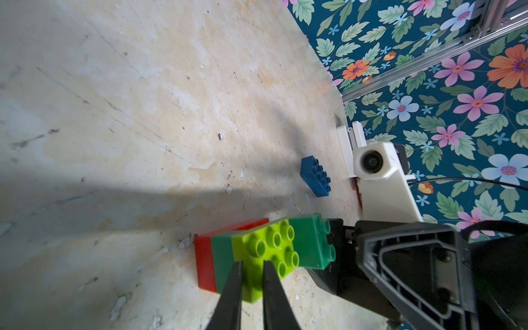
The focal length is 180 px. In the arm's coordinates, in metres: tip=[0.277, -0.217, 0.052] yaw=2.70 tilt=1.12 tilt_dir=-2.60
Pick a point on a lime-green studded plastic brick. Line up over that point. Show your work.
Lime-green studded plastic brick: at (266, 245)
Spot straight below the gripper: (254, 270)
Offset right in the image ~ -0.001 m
Offset up in the image ~ 0.012 m
Image right, in the arm's axes = (cos(yaw), sin(yaw)) = (cos(2.70), sin(2.70)) = (-0.904, 0.427)
Image up, in the arm's axes = (-sin(yaw), cos(yaw)) = (-0.427, -0.904)
Move = offset right * image right + offset up * image up = -0.001 * (-0.904, 0.427) + 0.012 * (-0.427, -0.904) = (-0.004, -0.011) m
Target = tip + move = (0.277, -0.217) + (-0.004, -0.011) = (0.273, -0.228) m
Length of the move = sqrt((-0.004)**2 + (-0.011)**2) = 0.012 m
Already lined up (within 0.02 m)? 0.012 < 0.02, so yes
